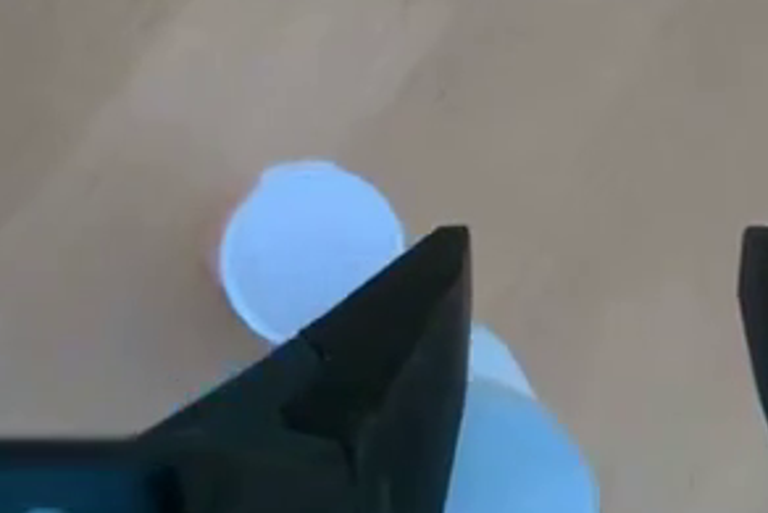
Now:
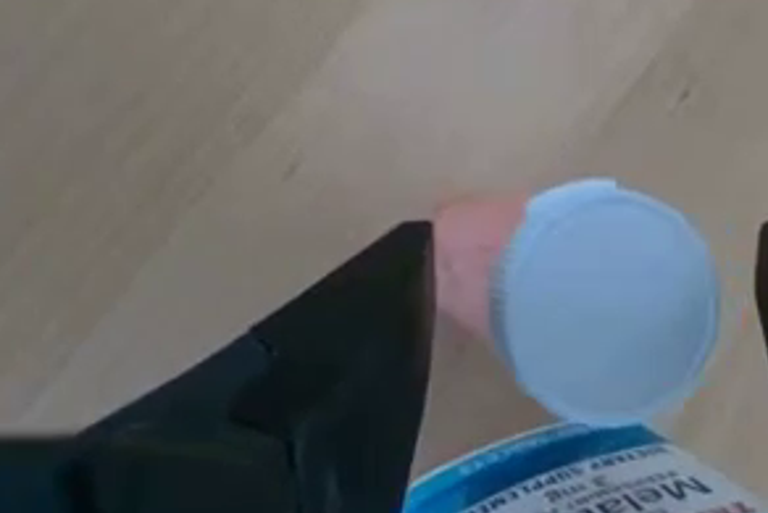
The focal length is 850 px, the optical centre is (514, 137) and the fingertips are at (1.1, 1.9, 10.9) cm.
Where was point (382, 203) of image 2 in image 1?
[181, 203]
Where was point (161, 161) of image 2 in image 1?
out of view
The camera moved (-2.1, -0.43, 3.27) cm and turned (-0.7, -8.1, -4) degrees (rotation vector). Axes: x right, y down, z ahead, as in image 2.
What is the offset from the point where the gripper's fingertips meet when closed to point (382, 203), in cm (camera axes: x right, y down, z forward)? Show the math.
In image 1: (181, 203)
Lens distortion: small
Corrected for the turn = (181, 203) rotated by (0.7, 8.1, 4) degrees = (310, 172)
Parallax in x = 310 − 382 = -72 px
Pixels from centre = 310 − 514 = -204 px
Depth = (focal length × move right − pixels from centre × move ahead) / parallax = (850 × (-2.1) − (-204) × 3.27) / (-72) = (-1785 − (-667.08)) / (-72) = -1117.92 / (-72) = 15.5 cm
Right of the camera = (x − centre x) × depth / focal length = (382 − 514) × 15.5 / 850 = -2.4 cm
Down from the camera = (y − centre y) × depth / focal length = (203 − 137) × 15.5 / 850 = 1.2 cm
Offset = (right, down, depth) − fingertips = (-2.4, 1.2, 15.5) − (1.1, 1.9, 10.9) = (-3.5, -0.7, 4.6) cm
Is that point where the fingertips would close? no
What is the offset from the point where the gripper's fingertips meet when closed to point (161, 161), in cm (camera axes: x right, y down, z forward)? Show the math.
In image 1: out of view, so can't triangulate
Estimated depth ≈ 13.7 cm
Right of the camera = (x − centre x) × depth / focal length = (161 − 514) × 13.7 / 850 = -5.7 cm
Down from the camera = (y − centre y) × depth / focal length = (161 − 137) × 13.7 / 850 = 0.4 cm
Offset = (right, down, depth) − fingertips = (-5.7, 0.4, 13.7) − (1.1, 1.9, 10.9) = (-6.8, -1.5, 2.8) cm
Is that point where the fingertips would close? no
